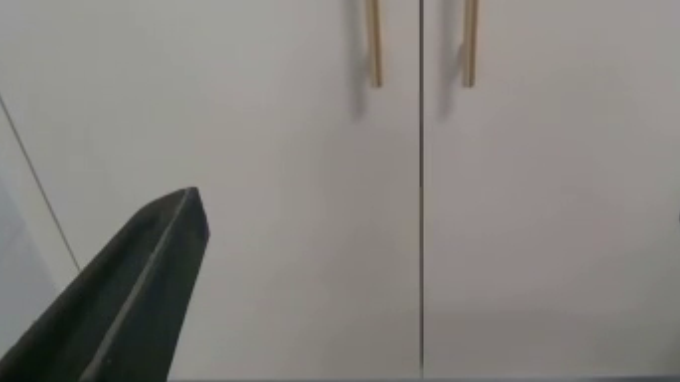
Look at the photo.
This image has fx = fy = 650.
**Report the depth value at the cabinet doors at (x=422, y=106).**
0.635 metres, roughly.

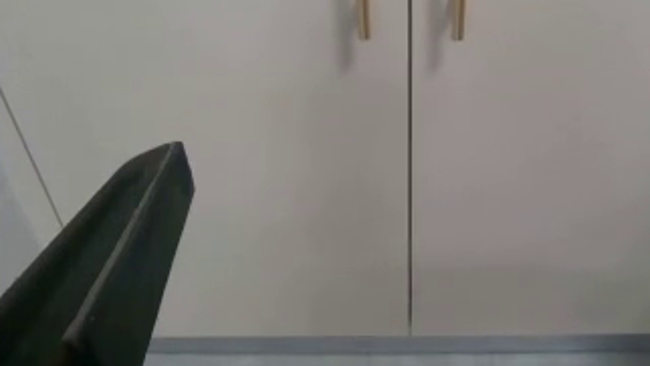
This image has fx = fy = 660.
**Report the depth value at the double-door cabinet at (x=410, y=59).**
0.629 metres, roughly.

